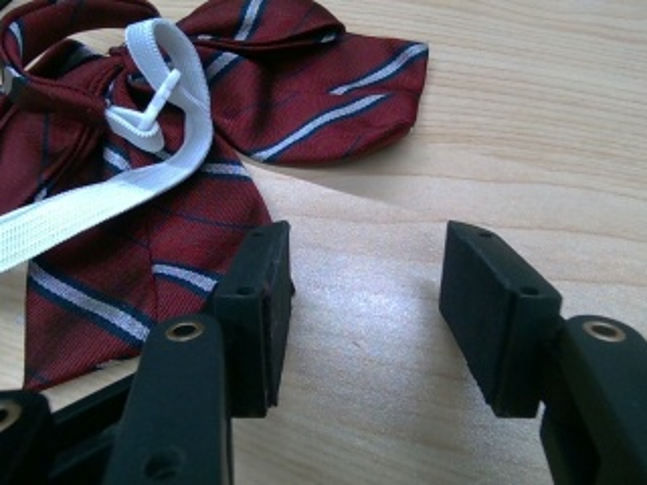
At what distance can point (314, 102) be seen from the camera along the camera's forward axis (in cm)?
14.2

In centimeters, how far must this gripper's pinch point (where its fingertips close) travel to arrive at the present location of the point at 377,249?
1.1

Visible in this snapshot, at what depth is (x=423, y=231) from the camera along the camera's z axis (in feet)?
0.406

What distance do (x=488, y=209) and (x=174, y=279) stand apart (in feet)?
0.291

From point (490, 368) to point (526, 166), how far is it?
0.083 metres

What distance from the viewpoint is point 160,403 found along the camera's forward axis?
54 mm

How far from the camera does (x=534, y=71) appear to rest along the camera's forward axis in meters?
0.156

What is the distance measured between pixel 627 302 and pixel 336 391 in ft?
0.263

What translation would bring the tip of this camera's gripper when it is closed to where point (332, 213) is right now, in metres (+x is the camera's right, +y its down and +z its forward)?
(-0.008, -0.015, 0.015)

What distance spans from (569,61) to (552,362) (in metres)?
0.137

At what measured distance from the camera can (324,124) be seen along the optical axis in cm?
13.6

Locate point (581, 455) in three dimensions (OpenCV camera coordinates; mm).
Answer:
(36, 29, 60)

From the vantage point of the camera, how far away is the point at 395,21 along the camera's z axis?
171 millimetres

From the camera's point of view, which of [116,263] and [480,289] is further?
[116,263]

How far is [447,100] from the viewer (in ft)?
0.489

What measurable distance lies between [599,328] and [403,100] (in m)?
0.095

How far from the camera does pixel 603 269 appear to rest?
0.118 meters

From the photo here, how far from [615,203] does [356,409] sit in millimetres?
98

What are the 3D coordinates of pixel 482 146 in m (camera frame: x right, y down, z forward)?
(0.051, -0.031, 0.139)

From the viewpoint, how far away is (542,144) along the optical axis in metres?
0.139

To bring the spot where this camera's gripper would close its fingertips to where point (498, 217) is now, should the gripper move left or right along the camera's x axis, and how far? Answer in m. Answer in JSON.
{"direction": "right", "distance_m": 0.040}

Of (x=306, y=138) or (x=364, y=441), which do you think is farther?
(x=306, y=138)

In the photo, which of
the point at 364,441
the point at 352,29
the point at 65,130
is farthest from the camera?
the point at 352,29

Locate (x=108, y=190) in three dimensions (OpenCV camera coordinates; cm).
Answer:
(-5.4, -1.3, 11.1)

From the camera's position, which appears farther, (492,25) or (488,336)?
(492,25)

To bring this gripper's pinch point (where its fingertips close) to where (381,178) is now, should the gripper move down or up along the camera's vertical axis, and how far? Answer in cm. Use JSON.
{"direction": "up", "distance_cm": 2.6}

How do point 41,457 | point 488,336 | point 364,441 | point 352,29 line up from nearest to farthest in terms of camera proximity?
point 41,457
point 488,336
point 364,441
point 352,29
